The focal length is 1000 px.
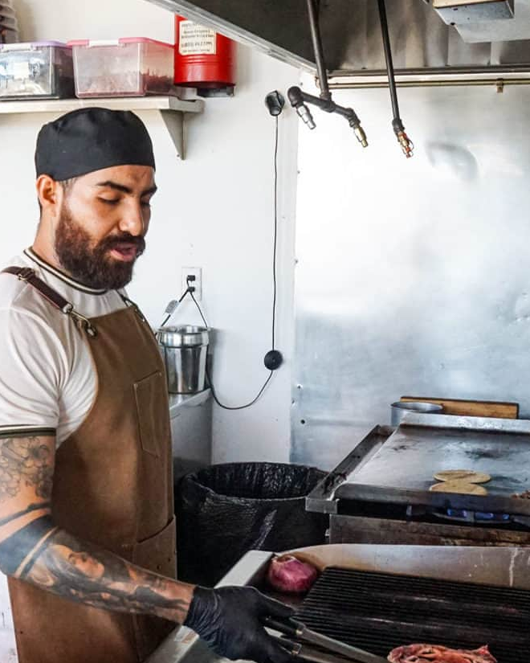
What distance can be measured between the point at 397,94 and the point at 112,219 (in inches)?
74.0

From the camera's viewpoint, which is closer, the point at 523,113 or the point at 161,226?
the point at 523,113

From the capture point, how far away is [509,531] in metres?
2.40

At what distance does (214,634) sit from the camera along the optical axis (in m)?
1.64

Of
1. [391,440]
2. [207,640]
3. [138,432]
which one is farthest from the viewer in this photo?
[391,440]

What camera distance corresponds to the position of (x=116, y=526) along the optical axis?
2.01m

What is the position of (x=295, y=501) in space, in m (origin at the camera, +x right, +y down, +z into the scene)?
(0.10, 0.59, 3.48)

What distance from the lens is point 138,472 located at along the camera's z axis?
2048 millimetres

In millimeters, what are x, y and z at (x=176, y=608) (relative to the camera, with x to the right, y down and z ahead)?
(-149, 464, 1665)

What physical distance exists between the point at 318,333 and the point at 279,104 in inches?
35.4

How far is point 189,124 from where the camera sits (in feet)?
13.9

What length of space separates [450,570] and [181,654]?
0.69m

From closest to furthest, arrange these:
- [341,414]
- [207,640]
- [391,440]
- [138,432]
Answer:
1. [207,640]
2. [138,432]
3. [391,440]
4. [341,414]

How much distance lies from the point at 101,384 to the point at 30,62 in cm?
245

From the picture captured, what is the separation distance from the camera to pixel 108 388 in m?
1.98

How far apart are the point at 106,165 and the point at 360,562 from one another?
1.02 m

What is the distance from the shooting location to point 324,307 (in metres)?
3.89

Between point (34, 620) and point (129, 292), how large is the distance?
2559 mm

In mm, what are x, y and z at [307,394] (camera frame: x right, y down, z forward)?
(169, 250, 3937)

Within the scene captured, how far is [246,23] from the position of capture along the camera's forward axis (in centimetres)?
225

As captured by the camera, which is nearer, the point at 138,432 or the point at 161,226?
the point at 138,432

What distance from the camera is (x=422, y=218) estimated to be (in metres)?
3.73

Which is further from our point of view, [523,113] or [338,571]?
[523,113]
